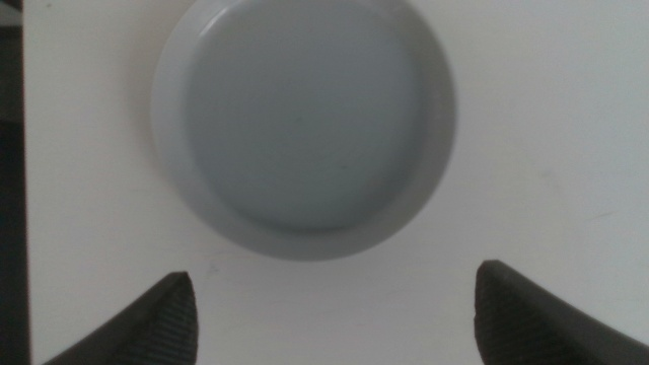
### I need to center on the pale grey bowl at 302,122. Shift left or right?
left

### How far does the arm still need to advance before the fingertips are even with the pale grey bowl at 302,122 (cm)?
19.4cm

